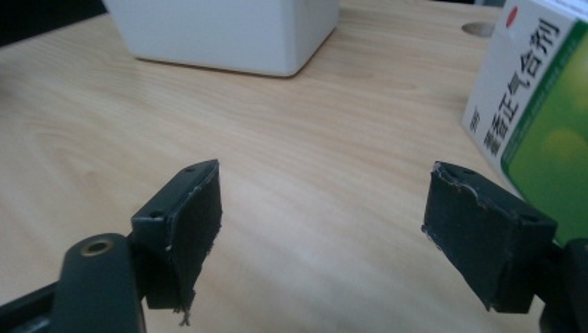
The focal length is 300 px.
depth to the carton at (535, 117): 152 mm
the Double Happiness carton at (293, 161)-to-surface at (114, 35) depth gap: No Double Happiness carton visible
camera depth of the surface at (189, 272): 75 mm
